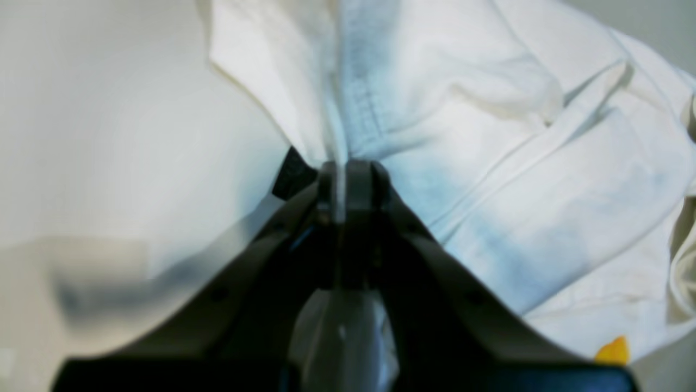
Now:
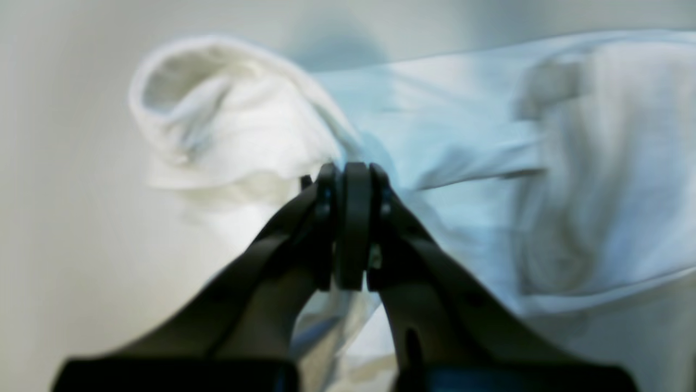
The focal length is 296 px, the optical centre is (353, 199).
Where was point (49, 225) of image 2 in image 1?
out of view
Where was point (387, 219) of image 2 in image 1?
on the gripper
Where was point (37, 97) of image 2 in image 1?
out of view
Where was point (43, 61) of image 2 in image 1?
out of view
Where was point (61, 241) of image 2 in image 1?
out of view
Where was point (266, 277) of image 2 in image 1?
on the gripper
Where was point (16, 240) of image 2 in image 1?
out of view
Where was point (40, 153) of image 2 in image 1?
out of view
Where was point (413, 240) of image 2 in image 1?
on the gripper
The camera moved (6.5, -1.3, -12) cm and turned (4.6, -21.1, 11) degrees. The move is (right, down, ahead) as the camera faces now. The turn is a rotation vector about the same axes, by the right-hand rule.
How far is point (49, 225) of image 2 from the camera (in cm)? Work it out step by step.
Match in image 1: out of view, so can't triangulate
Depth ≈ 20.7 cm
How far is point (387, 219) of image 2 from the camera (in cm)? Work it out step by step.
Match in image 1: it moves with the camera, so can't triangulate
Depth ≈ 9.0 cm
